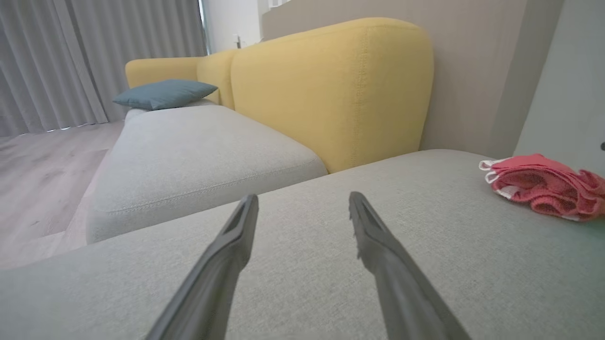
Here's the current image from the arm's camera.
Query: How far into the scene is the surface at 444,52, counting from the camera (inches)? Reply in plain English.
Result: From where the picture was taken, the surface at 444,52 is about 25.1 inches away.
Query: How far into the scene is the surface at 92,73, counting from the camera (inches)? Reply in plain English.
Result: From where the picture was taken, the surface at 92,73 is about 102.8 inches away.
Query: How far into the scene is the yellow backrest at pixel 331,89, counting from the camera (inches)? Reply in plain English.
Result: From where the picture was taken, the yellow backrest at pixel 331,89 is about 24.1 inches away.
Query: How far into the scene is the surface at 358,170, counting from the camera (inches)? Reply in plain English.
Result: From where the picture was taken, the surface at 358,170 is about 18.6 inches away.
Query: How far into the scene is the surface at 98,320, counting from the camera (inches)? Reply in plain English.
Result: From where the picture was taken, the surface at 98,320 is about 7.2 inches away.
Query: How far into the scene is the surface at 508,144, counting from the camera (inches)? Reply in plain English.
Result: From where the picture was taken, the surface at 508,144 is about 27.2 inches away.
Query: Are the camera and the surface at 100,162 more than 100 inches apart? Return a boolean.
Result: False
